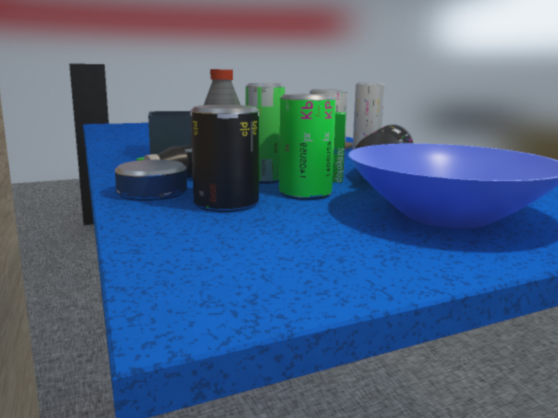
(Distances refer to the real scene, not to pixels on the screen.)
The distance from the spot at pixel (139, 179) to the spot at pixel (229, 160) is 119 mm.
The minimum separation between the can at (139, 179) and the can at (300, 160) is 115 mm.
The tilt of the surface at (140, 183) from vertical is 0°.
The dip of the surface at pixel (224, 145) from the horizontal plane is 90°.
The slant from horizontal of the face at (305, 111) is 90°.
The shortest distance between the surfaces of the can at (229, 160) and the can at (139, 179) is 29 mm.
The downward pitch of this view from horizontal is 16°.
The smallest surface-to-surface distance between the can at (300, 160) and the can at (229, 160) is 35 mm.
